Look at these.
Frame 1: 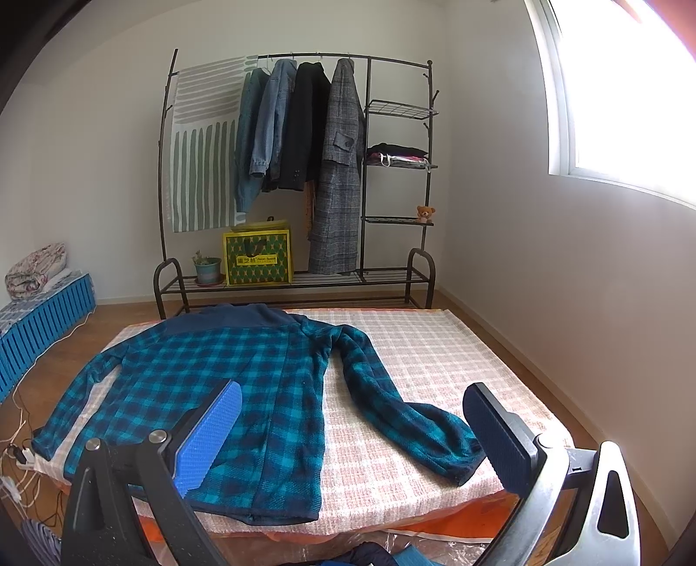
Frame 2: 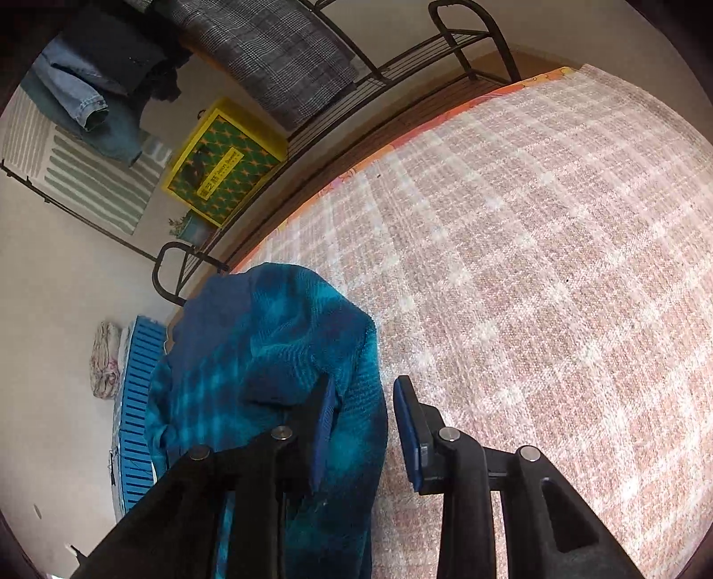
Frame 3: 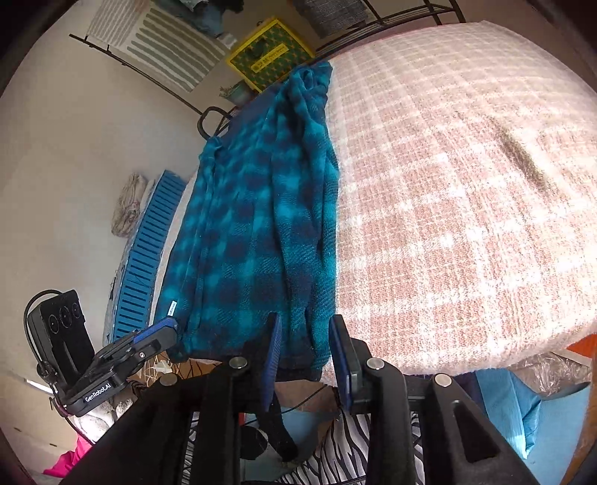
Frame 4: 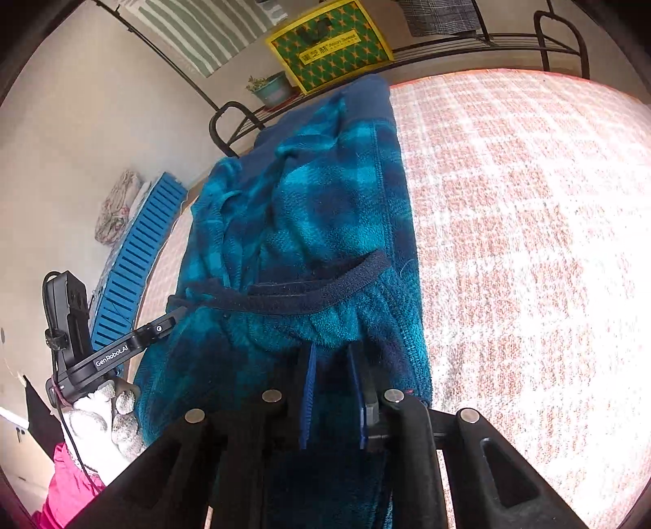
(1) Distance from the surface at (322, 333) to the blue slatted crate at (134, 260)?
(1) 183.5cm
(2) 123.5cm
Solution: 1
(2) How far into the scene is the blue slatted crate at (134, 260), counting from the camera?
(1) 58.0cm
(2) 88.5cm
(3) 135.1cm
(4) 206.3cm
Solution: 3
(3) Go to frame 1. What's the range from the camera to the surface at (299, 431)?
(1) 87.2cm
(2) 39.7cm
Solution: 2
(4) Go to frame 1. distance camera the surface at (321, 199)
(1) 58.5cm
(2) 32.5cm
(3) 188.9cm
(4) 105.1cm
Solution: 4
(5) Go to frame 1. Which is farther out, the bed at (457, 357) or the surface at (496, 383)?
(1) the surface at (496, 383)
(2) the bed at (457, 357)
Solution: 2
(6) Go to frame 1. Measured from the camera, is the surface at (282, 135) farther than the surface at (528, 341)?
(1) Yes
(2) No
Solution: 2
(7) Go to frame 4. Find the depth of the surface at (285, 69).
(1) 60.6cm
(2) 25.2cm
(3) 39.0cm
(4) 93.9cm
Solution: 1
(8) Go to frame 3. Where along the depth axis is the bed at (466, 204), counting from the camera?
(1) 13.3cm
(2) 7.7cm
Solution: 1
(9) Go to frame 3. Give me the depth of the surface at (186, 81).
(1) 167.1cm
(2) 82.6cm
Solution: 2
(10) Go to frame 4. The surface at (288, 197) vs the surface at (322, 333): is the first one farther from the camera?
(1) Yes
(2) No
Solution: 1
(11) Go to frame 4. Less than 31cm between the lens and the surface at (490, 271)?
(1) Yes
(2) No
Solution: 1
